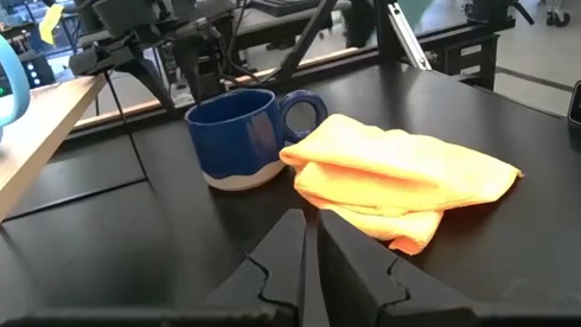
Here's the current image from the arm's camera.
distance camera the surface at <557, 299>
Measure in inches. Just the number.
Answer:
9.5
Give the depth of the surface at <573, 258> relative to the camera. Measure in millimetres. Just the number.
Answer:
266
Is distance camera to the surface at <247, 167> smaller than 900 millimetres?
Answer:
yes
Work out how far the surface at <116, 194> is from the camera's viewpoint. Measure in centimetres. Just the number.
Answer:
47.5
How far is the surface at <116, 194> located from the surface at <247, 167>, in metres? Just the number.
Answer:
0.188
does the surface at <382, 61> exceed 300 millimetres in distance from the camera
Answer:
yes
